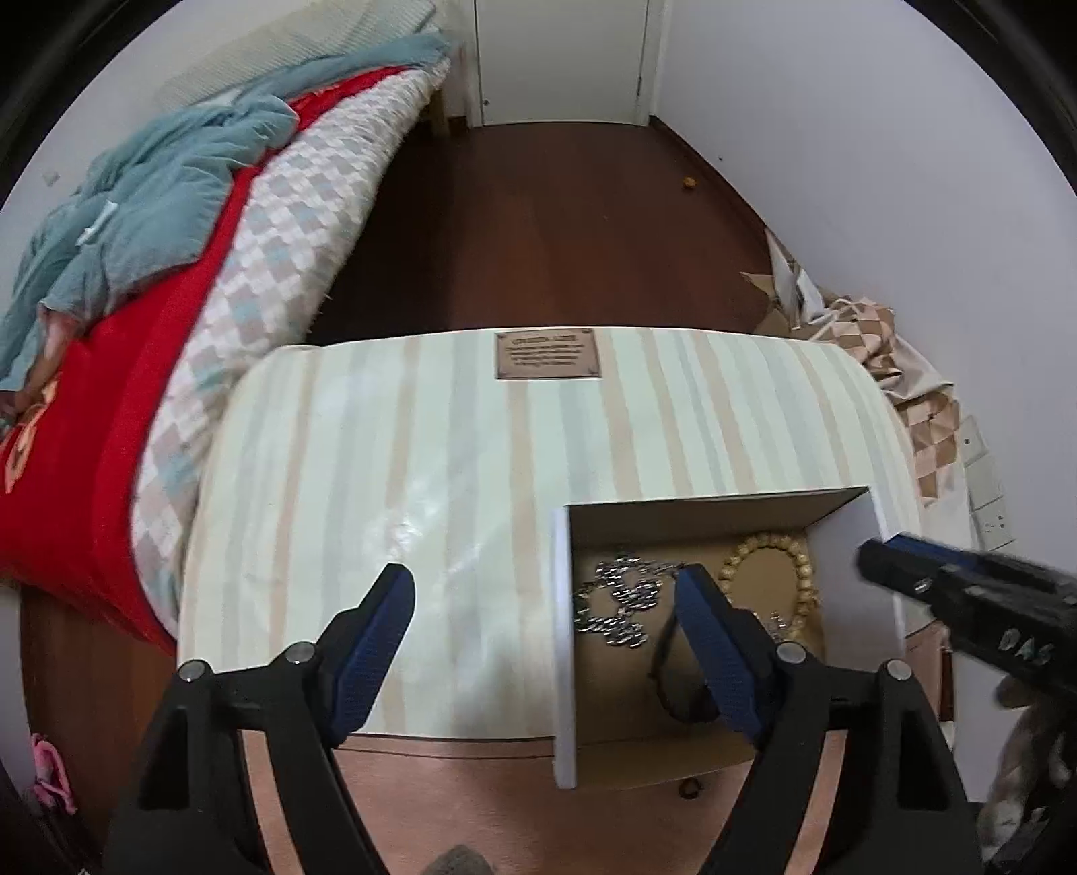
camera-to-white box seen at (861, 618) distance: 7 inches
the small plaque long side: 3 inches
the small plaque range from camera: 12 inches
